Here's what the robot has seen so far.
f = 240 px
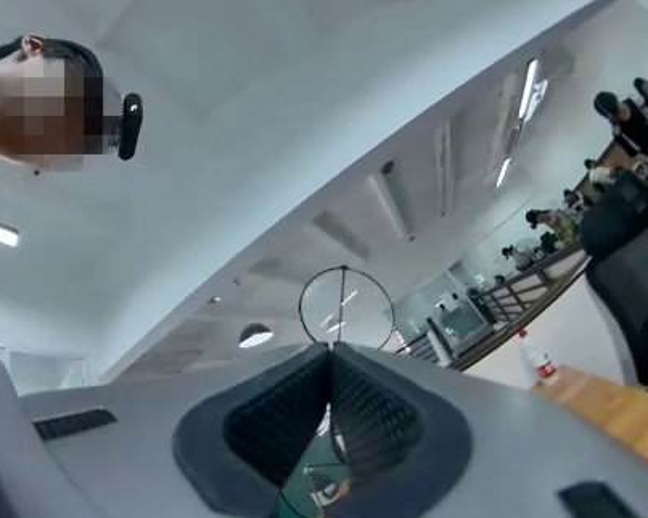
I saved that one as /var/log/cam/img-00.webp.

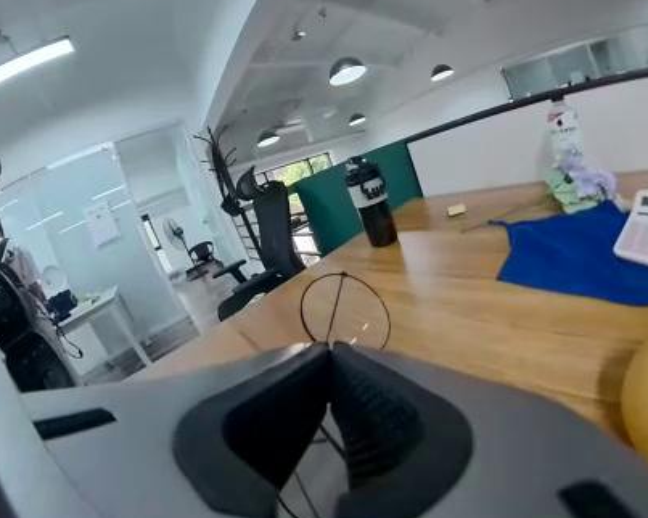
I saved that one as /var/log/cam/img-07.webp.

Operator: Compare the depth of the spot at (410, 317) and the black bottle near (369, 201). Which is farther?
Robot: The black bottle near (369, 201) is the more distant one.
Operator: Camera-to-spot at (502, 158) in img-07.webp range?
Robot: About 0.53 m from the camera.
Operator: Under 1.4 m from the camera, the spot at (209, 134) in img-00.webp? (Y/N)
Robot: N
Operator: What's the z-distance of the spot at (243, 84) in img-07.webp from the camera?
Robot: It's roughly 3.32 m from the lens.
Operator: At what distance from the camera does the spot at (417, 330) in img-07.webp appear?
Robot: Looks like 0.27 m.
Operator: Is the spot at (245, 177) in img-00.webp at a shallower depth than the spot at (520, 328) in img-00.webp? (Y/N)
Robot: N
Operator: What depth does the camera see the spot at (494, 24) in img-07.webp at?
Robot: Its depth is about 2.49 m.
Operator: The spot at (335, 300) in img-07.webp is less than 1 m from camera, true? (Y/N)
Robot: Y
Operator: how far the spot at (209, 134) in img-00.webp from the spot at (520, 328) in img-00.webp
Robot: Best guess: 2.62 m.
